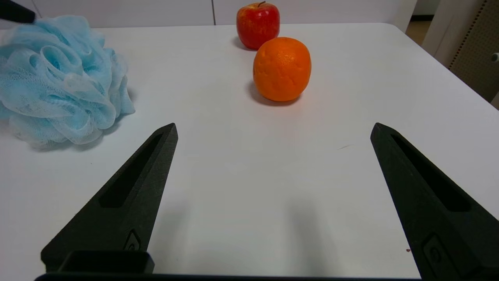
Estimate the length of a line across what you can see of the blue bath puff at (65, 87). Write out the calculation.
True size ≈ 13.6 cm
Edges: (61, 16), (69, 141)
Size in the image = √((69 - 61)² + (141 - 16)²) = 125 px
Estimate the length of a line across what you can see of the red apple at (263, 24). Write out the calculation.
True size ≈ 7.7 cm
Edges: (236, 29), (279, 22)
Size in the image = √((279 - 236)² + (29 - 22)²) = 44 px
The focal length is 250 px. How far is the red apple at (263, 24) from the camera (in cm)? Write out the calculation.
Distance = focal length · true size / size in the image = 250 · 7.7 / 44 = 43.8 cm
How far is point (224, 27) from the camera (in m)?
0.57
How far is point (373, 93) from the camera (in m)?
0.35
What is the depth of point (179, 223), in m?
0.21
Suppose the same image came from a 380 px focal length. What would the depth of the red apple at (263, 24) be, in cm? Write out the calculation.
Distance = focal length · true size / size in the image = 380 · 7.7 / 44 = 66.5 cm
